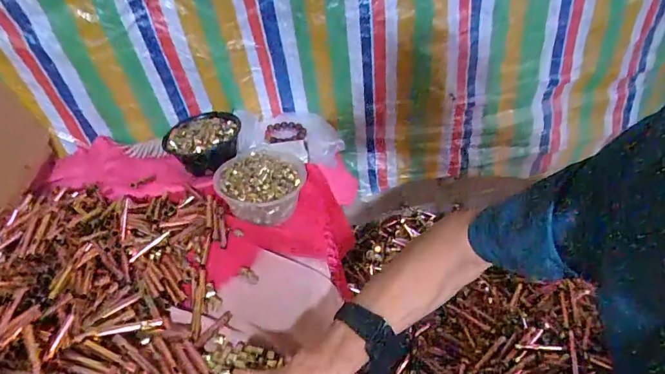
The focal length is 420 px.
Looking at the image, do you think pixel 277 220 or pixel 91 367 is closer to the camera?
pixel 91 367

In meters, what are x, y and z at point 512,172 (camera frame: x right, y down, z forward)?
(0.516, -0.042, 1.202)

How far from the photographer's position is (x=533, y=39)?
1.033 m

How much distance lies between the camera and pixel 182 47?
0.863 m

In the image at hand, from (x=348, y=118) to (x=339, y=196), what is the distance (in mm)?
226

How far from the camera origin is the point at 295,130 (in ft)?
3.197

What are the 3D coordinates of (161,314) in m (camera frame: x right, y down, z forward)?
(-0.249, 0.186, 0.611)

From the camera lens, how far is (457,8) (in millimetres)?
948

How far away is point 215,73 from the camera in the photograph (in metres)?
0.876

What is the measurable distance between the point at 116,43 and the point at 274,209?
47.6 centimetres

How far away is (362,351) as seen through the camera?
1.386 feet

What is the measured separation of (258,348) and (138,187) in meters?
0.465

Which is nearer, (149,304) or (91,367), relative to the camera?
(91,367)

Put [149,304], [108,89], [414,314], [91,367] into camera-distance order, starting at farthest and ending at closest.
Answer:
[108,89] > [149,304] > [91,367] > [414,314]

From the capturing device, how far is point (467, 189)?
1.270 metres

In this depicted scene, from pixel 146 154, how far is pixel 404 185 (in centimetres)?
67.5

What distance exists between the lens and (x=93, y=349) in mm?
551

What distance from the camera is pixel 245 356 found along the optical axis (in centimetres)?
55.3

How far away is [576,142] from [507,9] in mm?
480

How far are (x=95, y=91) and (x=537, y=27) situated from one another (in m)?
1.034

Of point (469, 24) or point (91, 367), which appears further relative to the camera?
point (469, 24)

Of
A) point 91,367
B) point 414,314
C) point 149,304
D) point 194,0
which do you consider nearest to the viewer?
point 414,314

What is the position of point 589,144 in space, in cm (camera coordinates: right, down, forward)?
(78.9, -13.2, 128.9)
